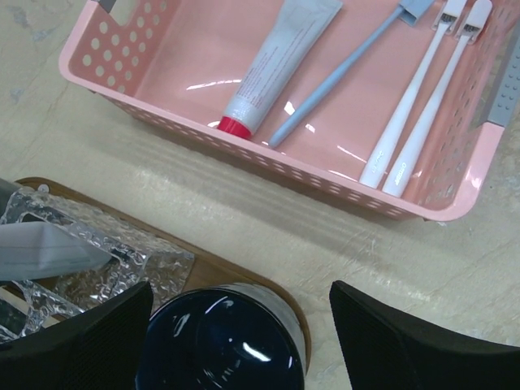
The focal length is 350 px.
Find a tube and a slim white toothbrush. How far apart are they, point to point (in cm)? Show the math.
Tube: pixel (292, 36), depth: about 29.7 cm
Slim white toothbrush: pixel (474, 23), depth: about 27.1 cm
Gap across the image: about 13.8 cm
Depth gap = 29.7 - 27.1 = 2.6 cm
Distance = sqrt(gap across the image^2 + depth gap^2) = sqrt(13.8^2 + 2.6^2) = 14.0 cm
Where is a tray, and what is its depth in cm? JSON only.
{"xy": [165, 64], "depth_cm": 33.8}
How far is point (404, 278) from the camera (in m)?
0.269
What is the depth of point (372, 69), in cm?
29.9
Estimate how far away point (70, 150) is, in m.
0.344
